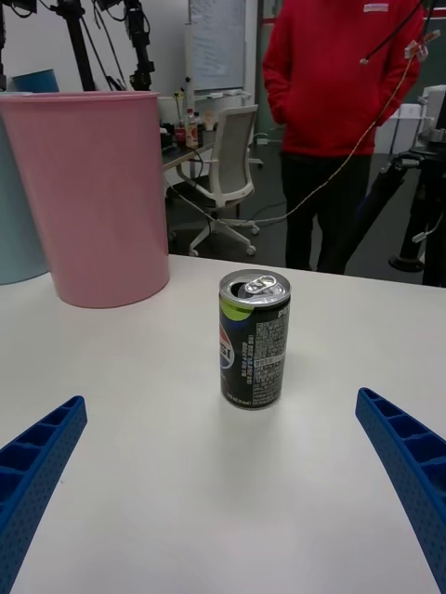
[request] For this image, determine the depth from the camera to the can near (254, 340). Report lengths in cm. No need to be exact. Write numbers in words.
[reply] twenty-six centimetres
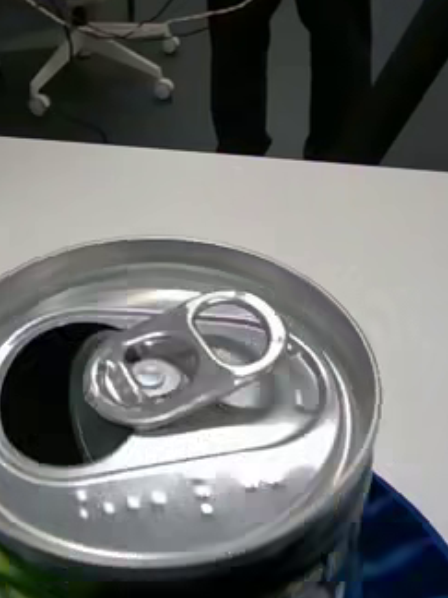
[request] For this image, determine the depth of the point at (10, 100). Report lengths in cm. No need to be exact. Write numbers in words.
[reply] two hundred twenty-seven centimetres
